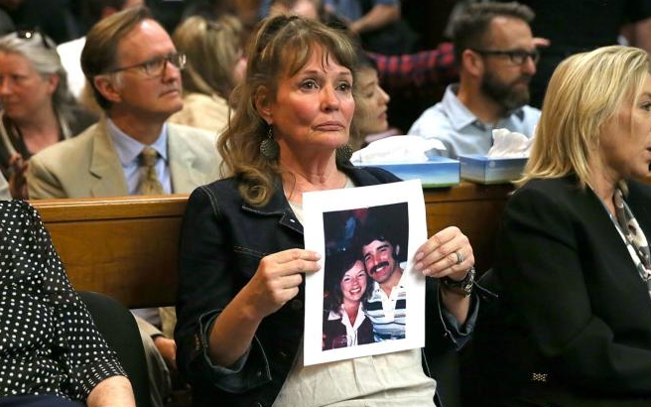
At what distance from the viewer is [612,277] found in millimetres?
2750

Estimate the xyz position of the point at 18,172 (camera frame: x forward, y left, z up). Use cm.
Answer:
(363, 91, 9)

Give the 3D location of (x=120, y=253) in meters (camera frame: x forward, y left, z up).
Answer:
(2.75, 0.46, -0.11)

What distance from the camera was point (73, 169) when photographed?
3.41m

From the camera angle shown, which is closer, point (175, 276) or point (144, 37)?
point (175, 276)

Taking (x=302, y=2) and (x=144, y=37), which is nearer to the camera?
(x=144, y=37)

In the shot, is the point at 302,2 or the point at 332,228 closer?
the point at 332,228

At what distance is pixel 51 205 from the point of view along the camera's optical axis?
2.69 meters

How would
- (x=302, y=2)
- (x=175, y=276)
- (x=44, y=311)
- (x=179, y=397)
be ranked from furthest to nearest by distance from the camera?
(x=302, y=2) > (x=179, y=397) > (x=175, y=276) > (x=44, y=311)

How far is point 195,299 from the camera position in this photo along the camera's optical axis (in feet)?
8.22

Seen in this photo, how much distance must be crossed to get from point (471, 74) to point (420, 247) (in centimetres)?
200

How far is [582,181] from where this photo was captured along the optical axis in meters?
2.83

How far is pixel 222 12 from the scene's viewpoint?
6651 mm

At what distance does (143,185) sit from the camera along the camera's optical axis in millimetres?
3512

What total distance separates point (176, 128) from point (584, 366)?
1529 mm

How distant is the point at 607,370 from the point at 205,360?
0.86 metres

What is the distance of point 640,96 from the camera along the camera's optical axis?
2.89 m

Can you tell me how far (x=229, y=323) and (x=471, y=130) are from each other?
2.12 meters

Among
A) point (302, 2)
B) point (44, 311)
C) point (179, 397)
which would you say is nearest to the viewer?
point (44, 311)

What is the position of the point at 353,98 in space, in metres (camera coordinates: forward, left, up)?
(2.77, -0.06, 0.23)

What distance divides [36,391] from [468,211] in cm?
121

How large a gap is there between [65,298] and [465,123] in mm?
2198

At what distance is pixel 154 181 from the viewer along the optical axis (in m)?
3.51
